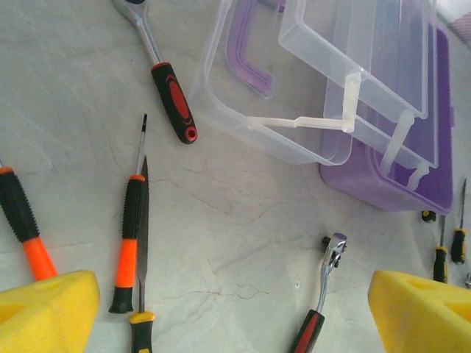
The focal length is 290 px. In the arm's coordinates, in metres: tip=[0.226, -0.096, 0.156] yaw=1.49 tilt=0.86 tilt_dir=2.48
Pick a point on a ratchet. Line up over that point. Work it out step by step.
Ratchet: pixel (173, 103)
Where the gripper would land: (131, 265)
Error right in the picture ~ 0.020 m
Error up in the picture ~ 0.122 m
Picture right, in the arm's axes = (cos(yaw), sin(yaw)) = (cos(1.49), sin(1.49)) = (0.081, 0.997)
Picture up, in the arm's axes = (-sin(yaw), cos(yaw)) = (-0.997, 0.081)
Move = error right * picture right + error up * picture up = 0.020 * (0.081, 0.997) + 0.122 * (-0.997, 0.081) = (-0.120, 0.030) m
Target = tip + move = (0.226, -0.096) + (-0.120, 0.030) = (0.106, -0.066) m
Length of the move = sqrt((-0.120)**2 + 0.030**2) = 0.124 m
Lined up before the move (within 0.02 m)? 0.124 >= 0.02, so no
